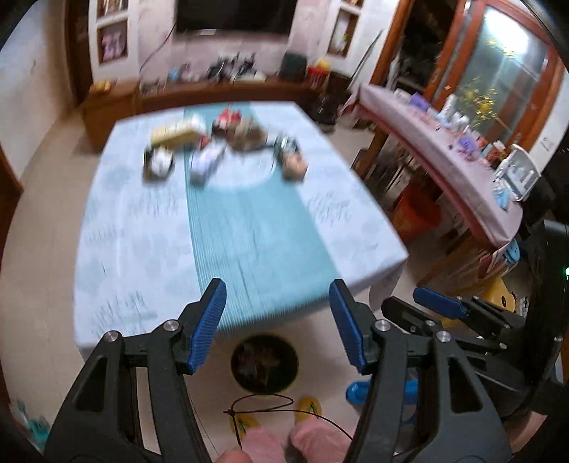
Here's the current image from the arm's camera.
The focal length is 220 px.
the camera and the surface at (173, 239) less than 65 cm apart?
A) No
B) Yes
B
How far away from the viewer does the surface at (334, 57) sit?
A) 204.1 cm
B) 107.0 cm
A
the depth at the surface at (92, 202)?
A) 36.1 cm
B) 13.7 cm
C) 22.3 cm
A
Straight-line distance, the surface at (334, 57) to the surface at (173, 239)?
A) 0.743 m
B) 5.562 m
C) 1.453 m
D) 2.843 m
D
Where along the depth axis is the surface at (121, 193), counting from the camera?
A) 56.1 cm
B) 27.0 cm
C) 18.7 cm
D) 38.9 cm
D
